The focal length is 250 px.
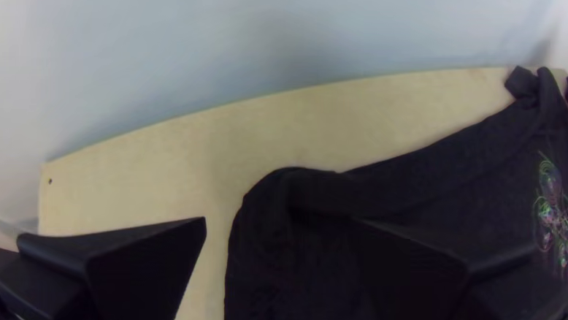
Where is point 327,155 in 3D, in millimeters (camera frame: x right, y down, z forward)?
(37, -4, 212)

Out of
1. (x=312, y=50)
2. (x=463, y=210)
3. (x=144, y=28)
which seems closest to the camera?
(x=144, y=28)

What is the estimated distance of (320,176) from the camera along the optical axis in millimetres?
196

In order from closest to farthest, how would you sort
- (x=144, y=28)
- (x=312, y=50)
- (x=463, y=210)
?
1. (x=144, y=28)
2. (x=463, y=210)
3. (x=312, y=50)

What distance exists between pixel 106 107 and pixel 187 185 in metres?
0.127

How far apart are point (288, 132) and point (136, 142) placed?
0.147 meters

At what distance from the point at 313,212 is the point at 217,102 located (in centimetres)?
15.9

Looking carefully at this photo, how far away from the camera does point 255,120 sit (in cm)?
22.4

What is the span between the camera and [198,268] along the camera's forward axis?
0.173 m

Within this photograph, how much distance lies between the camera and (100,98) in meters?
0.195

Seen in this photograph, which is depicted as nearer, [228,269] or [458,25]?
[228,269]

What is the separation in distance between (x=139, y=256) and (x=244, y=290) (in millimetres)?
129

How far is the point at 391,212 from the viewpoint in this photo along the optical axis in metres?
0.180

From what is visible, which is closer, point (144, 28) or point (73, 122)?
point (144, 28)

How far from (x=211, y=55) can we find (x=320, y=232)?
177 millimetres

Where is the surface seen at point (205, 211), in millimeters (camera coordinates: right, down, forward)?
(-62, 41, 191)

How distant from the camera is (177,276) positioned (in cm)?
7.8

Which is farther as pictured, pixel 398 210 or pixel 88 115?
pixel 88 115

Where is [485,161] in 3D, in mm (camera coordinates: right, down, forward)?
(215, 2, 205)

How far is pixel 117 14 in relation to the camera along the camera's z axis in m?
0.134

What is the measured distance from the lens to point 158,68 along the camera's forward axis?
0.197 meters

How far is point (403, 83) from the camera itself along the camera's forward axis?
246 mm

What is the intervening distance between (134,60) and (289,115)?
0.149 m
